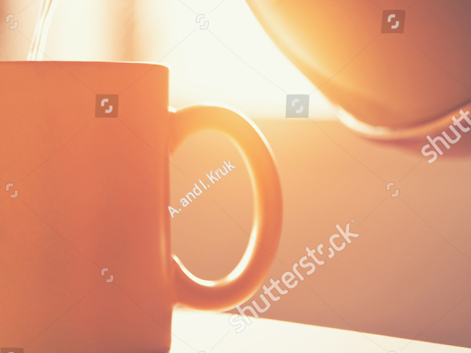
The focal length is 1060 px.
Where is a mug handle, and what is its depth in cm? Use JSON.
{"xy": [261, 215], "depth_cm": 36.0}
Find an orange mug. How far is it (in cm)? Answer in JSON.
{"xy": [67, 212], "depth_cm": 33.8}
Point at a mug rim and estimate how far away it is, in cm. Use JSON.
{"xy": [35, 63], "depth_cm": 34.0}
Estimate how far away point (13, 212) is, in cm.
33.8
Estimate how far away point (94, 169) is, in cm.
34.2
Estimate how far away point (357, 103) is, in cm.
45.3
